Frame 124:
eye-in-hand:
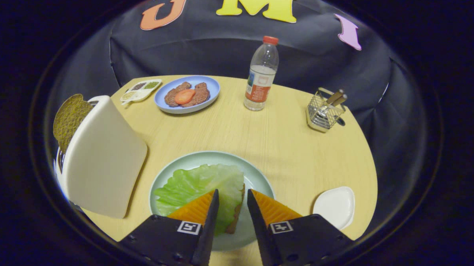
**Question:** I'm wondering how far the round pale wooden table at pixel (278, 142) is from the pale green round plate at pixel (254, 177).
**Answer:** 12.2 cm

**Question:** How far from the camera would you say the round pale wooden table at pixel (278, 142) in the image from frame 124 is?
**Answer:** 28.1 cm

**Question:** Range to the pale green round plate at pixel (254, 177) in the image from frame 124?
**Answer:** 19.8 cm

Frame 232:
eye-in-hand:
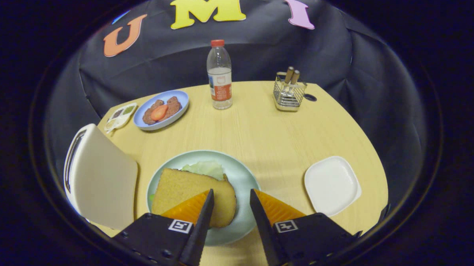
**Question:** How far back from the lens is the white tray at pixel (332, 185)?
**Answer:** 18.7 cm

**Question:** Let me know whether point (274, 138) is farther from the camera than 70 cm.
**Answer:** no

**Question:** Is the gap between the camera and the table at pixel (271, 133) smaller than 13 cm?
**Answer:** no

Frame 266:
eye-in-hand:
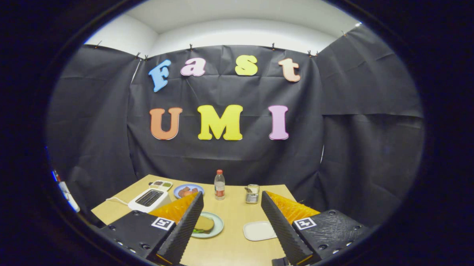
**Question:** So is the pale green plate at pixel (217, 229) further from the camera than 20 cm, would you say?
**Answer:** yes

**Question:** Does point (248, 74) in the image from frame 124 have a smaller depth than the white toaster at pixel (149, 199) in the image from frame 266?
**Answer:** no

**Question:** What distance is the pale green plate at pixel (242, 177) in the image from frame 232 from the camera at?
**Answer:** 20.9 cm

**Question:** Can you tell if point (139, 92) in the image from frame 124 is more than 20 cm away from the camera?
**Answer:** yes

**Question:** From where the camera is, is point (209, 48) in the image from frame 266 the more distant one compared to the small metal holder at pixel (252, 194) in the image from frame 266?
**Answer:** yes

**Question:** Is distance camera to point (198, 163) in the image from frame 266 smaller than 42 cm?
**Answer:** no

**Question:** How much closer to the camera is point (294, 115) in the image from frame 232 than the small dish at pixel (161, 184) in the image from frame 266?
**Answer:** 35.0 cm

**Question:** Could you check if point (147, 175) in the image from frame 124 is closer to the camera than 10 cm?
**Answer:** no

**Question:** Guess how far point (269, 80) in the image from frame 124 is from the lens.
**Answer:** 27.2 cm

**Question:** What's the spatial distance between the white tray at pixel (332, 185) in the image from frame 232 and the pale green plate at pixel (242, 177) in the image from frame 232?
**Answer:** 19.4 cm

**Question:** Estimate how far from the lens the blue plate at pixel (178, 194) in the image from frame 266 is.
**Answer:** 65.7 cm

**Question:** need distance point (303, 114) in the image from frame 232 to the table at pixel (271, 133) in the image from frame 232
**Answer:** 15.6 cm

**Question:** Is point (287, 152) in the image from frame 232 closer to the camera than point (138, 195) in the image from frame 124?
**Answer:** no

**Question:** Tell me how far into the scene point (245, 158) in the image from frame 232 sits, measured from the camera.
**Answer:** 25.5 cm

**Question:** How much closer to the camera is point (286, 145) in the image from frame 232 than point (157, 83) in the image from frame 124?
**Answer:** 11.4 cm

